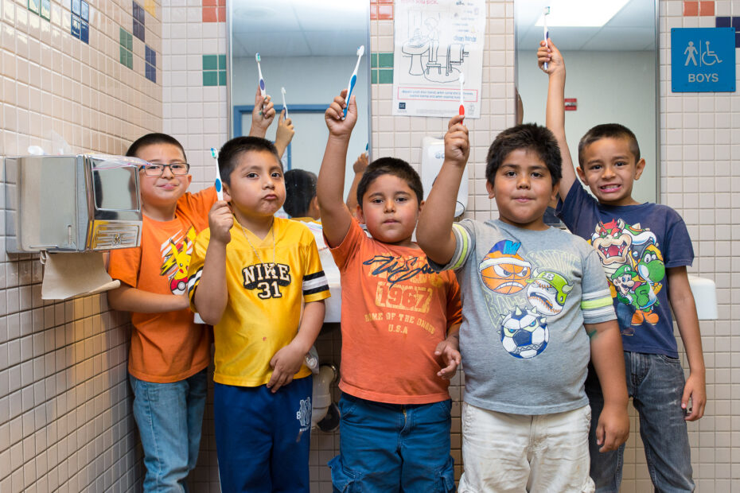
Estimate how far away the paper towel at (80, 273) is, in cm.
116.8
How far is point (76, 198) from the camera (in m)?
1.098
